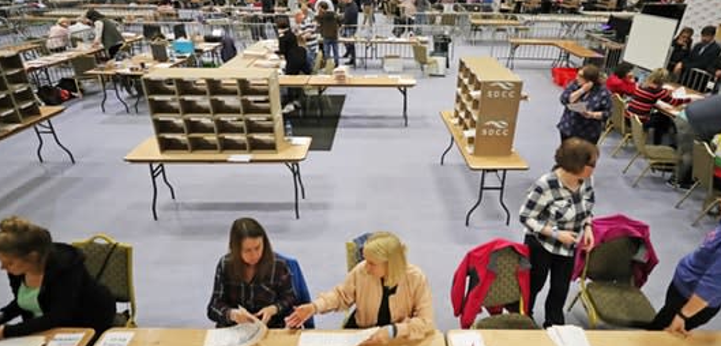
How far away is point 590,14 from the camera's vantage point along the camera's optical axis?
16440mm

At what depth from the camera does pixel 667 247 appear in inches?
164

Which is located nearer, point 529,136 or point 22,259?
point 22,259

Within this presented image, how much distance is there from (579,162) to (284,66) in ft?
21.8

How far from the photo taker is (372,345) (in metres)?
2.16

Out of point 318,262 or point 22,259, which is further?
point 318,262

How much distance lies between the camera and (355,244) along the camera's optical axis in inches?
106

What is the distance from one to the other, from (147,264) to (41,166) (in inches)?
128

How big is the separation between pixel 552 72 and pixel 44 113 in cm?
1024

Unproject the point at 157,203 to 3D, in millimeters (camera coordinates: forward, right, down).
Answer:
(5199, -2350, 356)

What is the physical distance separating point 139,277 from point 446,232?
2927 mm

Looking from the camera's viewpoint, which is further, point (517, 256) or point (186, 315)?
point (186, 315)

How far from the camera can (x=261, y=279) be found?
2497 mm

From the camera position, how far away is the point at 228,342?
221cm

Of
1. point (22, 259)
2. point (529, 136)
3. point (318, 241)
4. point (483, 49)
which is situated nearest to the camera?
point (22, 259)

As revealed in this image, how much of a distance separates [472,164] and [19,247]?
3538mm

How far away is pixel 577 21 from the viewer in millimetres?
13712

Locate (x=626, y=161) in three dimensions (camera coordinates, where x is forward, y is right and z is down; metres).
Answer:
(6.02, 3.86, -0.17)

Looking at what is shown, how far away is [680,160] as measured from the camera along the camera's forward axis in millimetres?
4964

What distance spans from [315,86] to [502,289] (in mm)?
5191

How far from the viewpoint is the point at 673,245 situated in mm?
4182

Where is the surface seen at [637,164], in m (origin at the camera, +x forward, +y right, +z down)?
(5.94, 3.97, -0.13)

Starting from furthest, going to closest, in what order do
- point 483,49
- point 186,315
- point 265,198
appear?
point 483,49 > point 265,198 > point 186,315
